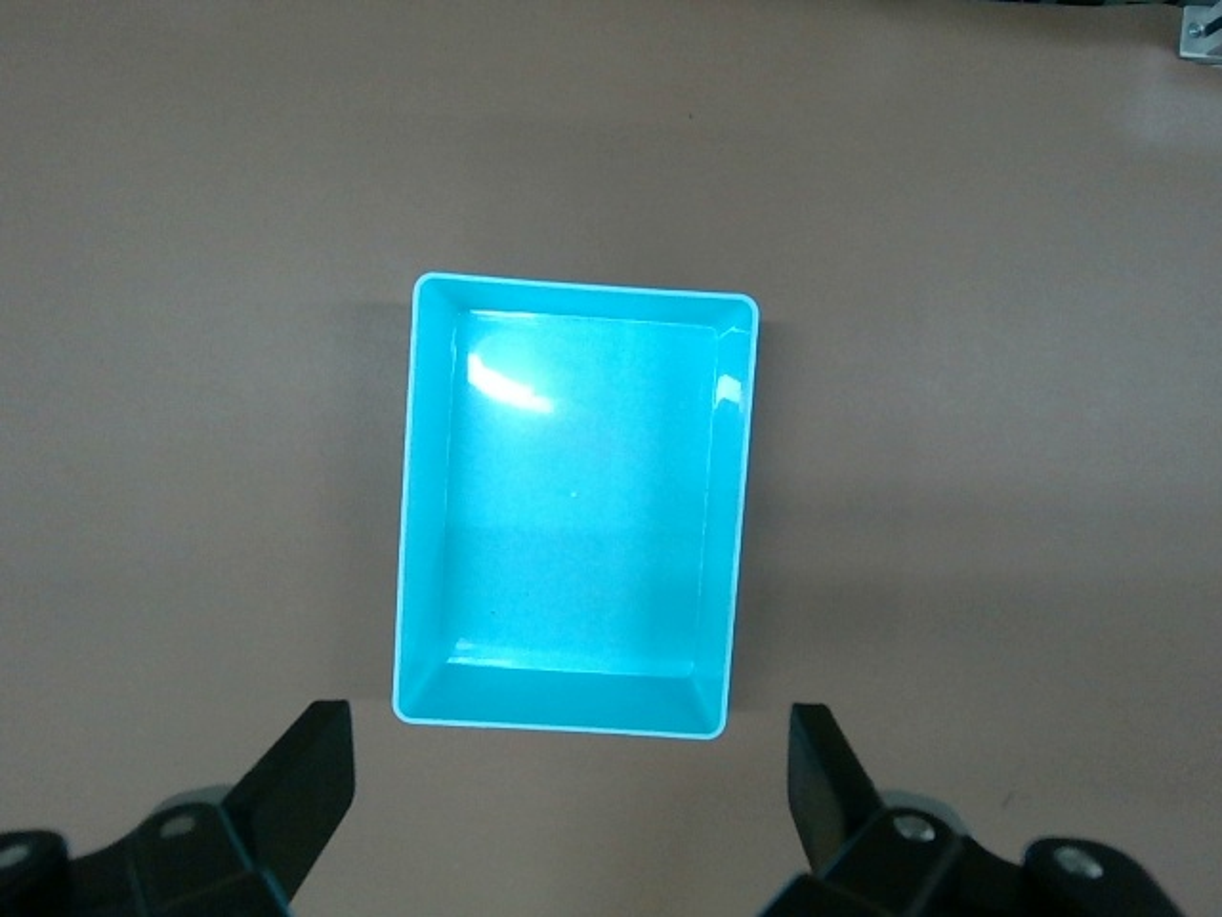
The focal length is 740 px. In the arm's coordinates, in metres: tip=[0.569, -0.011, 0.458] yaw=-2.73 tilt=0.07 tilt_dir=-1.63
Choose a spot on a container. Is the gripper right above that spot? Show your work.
Container: at (424, 518)
Going straight down, the gripper lands at: (588, 527)
Error right in the image ≈ -0.125 m
Error up in the image ≈ 0.015 m
Image right, in the arm's axes = (cos(yaw), sin(yaw)) = (cos(-2.73), sin(-2.73)) = (-0.916, -0.400)
Image up, in the arm's axes = (-sin(yaw), cos(yaw)) = (0.400, -0.916)
Move = error right · image right + error up · image up = -0.125 · (-0.916, -0.400) + 0.015 · (0.400, -0.916) = (0.121, 0.036) m
New position = tip + move = (0.569, -0.011) + (0.121, 0.036) = (0.690, 0.025) m
Distance to move = √(0.121² + 0.036²) = 0.126 m
Lined up (within 0.02 m)? 0.126 ≥ 0.02, so no
